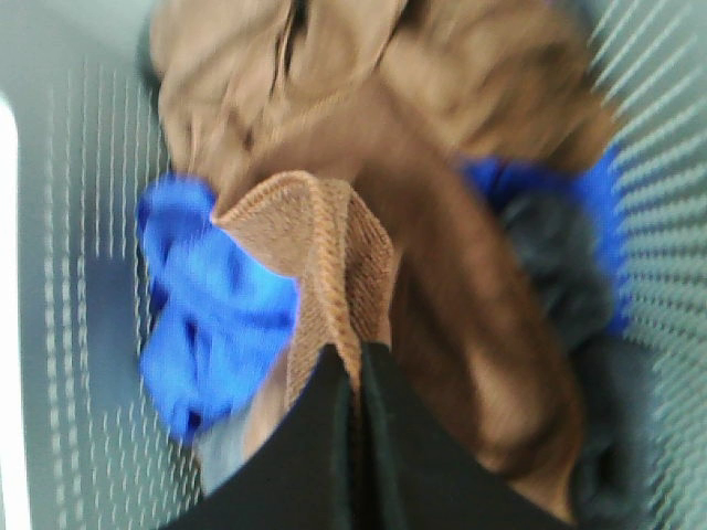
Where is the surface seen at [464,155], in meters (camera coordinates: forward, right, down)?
(0.269, 0.056, -0.042)

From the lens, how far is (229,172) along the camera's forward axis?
0.304 meters

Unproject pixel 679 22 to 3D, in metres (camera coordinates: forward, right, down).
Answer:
(0.187, 0.112, -0.074)

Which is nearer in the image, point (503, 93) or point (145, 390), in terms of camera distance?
point (503, 93)

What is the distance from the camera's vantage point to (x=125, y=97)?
0.941 feet

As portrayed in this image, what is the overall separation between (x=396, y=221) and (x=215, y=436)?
0.480 feet

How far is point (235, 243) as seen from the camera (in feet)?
0.914

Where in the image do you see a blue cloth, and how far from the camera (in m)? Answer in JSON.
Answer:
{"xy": [211, 320], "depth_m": 0.280}

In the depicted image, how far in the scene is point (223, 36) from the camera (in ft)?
0.887

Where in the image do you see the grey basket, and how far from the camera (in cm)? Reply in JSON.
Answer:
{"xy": [66, 221], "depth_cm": 24.3}

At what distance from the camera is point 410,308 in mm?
263

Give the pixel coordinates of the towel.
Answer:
(322,248)

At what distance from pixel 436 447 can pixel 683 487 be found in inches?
7.84

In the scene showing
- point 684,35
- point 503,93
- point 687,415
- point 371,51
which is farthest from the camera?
point 371,51

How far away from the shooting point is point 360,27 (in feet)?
0.922

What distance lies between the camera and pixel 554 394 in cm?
23.4

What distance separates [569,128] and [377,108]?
0.093 meters

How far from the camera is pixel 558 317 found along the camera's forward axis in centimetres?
26.2

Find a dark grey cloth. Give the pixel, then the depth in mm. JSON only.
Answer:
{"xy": [552, 266], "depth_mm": 265}

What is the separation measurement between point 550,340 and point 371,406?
0.579 feet

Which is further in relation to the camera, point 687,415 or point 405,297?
point 405,297
